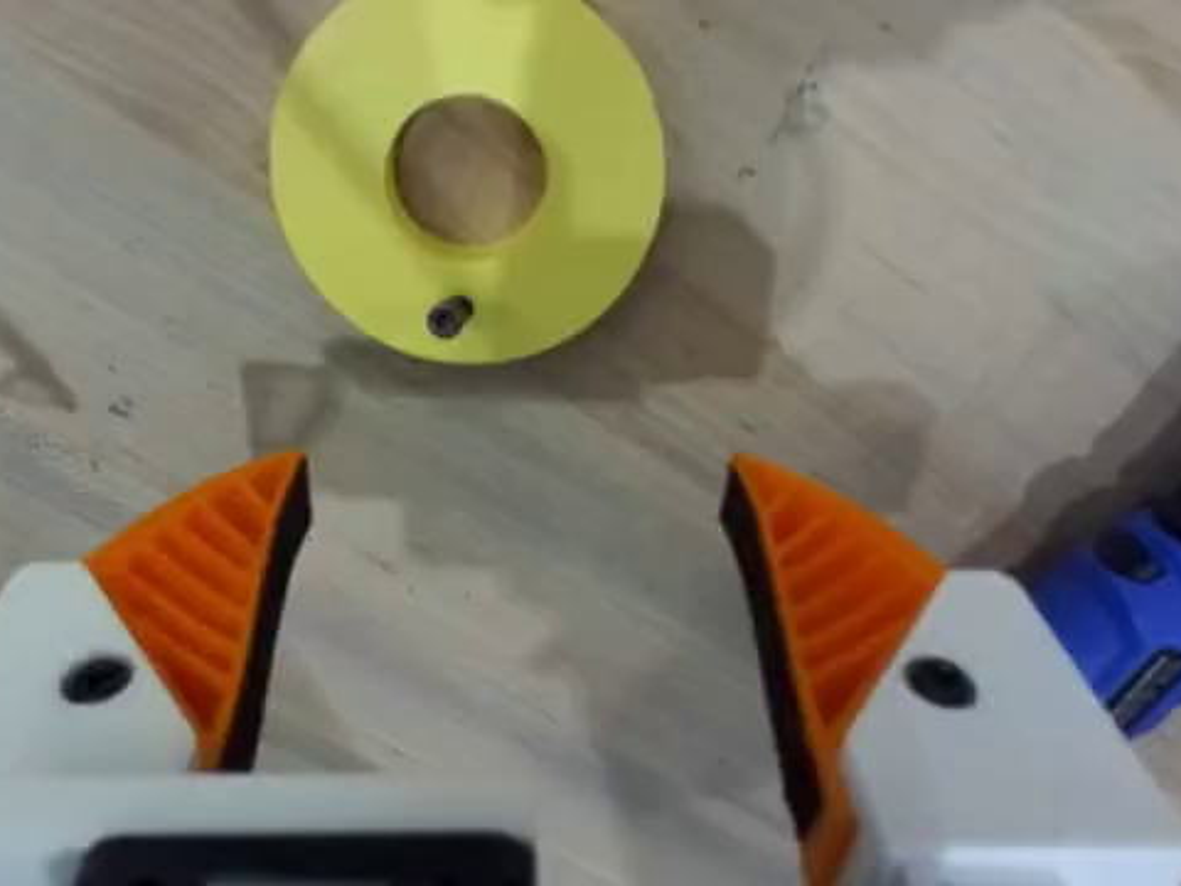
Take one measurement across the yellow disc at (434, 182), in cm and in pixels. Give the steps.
Physical span ≈ 8.8 cm
Opposite edges: (271, 182), (663, 182)
Span in pixels = 663 - 271 = 392 px
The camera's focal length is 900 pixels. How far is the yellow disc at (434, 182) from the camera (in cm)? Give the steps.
Depth = focal length * physical span / span in pixels = 900 * 8.8 / 392 = 20.2 cm
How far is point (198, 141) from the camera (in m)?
0.21
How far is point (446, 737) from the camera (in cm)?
29.8
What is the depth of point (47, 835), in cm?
11.3
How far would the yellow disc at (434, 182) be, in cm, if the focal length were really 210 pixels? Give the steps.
Depth = focal length * physical span / span in pixels = 210 * 8.8 / 392 = 4.7 cm
